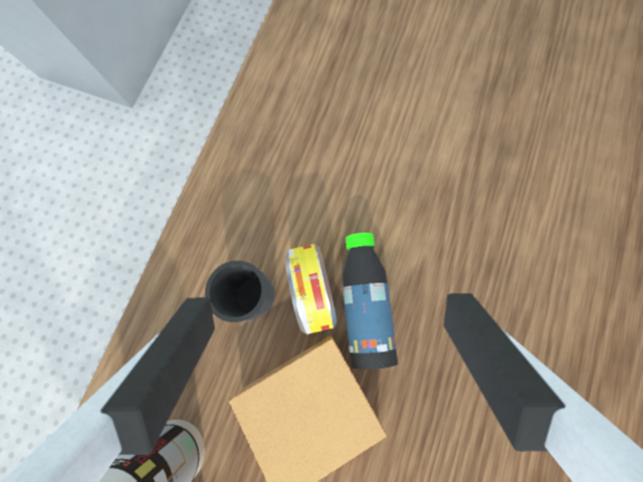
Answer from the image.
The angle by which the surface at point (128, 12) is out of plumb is 0 degrees.
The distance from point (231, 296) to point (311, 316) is 10.5 cm.
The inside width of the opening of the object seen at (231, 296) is 4.6 cm.
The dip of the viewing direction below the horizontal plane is 77 degrees.
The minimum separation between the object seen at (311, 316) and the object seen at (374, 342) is 1.2 cm.
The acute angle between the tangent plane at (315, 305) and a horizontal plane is 27 degrees.
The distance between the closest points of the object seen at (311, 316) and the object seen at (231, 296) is 1.9 cm.
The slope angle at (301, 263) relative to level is 29 degrees.
